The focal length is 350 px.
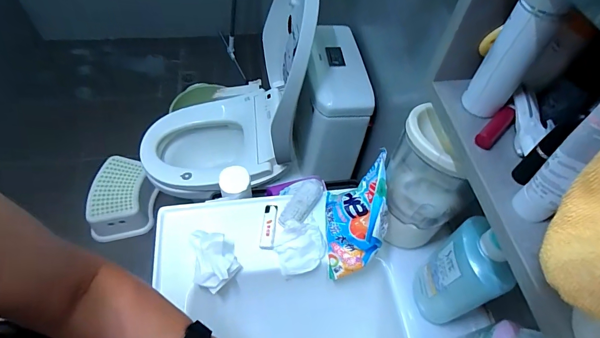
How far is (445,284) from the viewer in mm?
448

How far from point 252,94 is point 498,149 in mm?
1030

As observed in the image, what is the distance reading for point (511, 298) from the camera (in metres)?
0.492

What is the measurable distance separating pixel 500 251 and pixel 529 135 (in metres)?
0.128

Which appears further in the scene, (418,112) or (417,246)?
(417,246)

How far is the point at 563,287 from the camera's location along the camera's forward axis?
164mm

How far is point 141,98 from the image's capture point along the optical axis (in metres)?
2.005

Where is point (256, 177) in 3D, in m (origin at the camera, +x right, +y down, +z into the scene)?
(-0.135, 0.025, 1.085)

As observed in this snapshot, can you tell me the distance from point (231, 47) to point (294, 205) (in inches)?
66.28

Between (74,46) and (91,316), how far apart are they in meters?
2.296

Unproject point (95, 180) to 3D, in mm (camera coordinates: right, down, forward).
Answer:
(-823, 45, 1426)

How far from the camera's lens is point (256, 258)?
0.587 metres

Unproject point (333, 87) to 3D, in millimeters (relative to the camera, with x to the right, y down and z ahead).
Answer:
(90, -219, 954)

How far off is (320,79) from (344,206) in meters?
0.492

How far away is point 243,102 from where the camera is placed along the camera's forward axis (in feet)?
4.197

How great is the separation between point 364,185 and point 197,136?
2.893 feet

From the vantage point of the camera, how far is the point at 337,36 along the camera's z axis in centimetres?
101.6

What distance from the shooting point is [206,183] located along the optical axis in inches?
42.96

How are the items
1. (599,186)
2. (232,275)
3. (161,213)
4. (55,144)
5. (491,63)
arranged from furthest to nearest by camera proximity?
1. (55,144)
2. (161,213)
3. (232,275)
4. (491,63)
5. (599,186)

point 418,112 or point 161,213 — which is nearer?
point 418,112

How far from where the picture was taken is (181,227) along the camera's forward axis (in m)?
0.612

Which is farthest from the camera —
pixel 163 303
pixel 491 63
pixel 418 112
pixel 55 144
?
pixel 55 144

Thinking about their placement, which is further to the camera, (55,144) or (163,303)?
(55,144)
